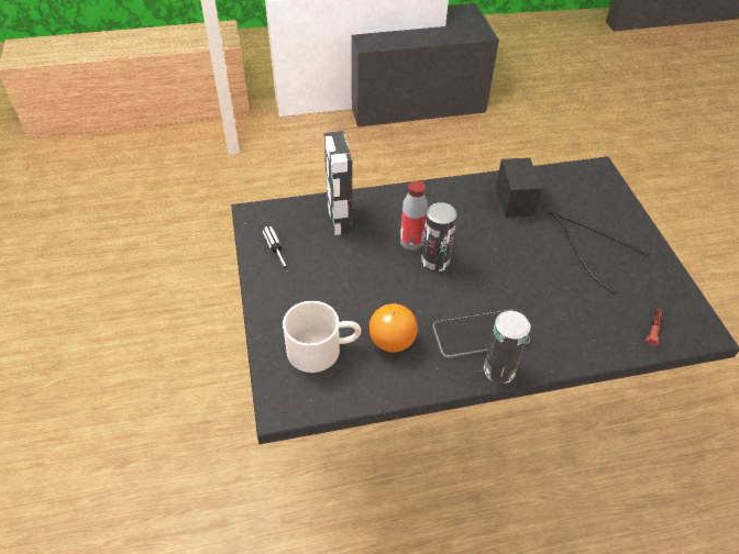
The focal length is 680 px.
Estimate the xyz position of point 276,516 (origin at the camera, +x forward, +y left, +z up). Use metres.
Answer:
(1.734, 0.238, -0.613)

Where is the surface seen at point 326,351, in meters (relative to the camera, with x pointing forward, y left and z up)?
(1.082, 0.070, -0.119)

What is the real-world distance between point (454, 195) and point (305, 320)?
1.499ft

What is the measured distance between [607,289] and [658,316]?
100 millimetres

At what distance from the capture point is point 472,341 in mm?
1151

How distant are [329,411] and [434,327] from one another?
9.44 inches

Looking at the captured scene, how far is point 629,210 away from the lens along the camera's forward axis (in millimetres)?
1383

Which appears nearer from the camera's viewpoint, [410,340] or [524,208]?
[410,340]

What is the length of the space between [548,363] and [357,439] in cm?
87.1

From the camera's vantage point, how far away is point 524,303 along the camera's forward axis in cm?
121.7

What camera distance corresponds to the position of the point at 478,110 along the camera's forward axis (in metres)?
2.869

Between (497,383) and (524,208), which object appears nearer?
(497,383)

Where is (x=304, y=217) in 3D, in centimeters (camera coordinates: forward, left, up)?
(135.5, 13.1, 12.0)

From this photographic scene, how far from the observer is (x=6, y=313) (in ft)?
7.038

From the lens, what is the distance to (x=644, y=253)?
129.7 centimetres

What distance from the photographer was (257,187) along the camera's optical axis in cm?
255.4

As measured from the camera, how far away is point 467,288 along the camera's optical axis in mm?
1239

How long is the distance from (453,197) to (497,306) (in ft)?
0.961

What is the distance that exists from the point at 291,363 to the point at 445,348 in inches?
10.20

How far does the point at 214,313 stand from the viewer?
84.96 inches
